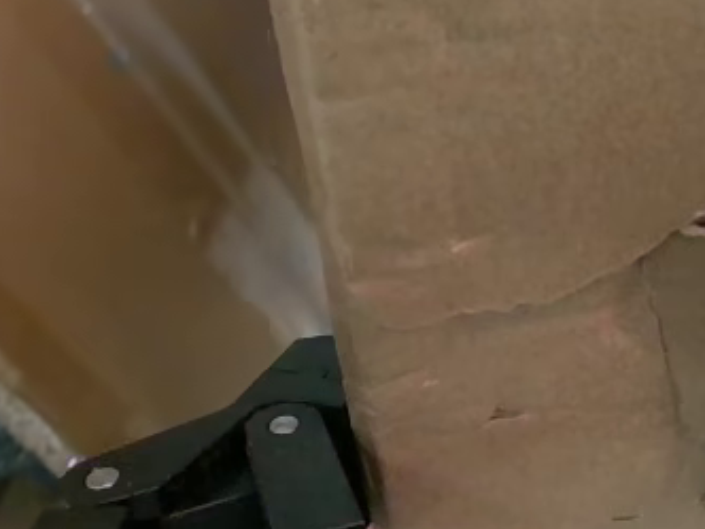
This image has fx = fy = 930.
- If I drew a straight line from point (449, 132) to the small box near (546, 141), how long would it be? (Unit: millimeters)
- 10 millimeters
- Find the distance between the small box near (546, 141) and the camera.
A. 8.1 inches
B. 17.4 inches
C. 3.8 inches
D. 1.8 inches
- C
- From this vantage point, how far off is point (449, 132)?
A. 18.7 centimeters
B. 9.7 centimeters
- B
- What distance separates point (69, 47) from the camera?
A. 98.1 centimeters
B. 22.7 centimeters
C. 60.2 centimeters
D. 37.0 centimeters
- B
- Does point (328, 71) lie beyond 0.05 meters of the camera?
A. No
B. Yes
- B
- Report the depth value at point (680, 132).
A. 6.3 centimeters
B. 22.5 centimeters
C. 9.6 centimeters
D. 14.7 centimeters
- C
